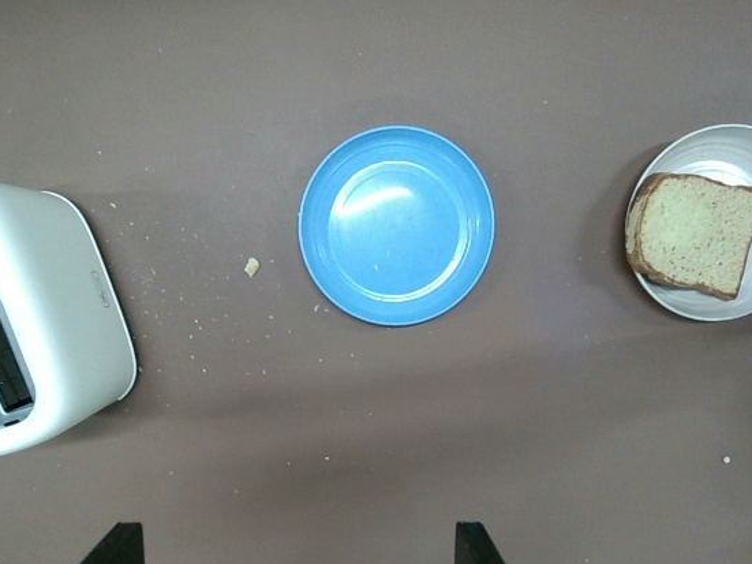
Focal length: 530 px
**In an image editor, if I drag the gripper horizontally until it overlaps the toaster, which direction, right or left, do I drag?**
left

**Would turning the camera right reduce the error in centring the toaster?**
no

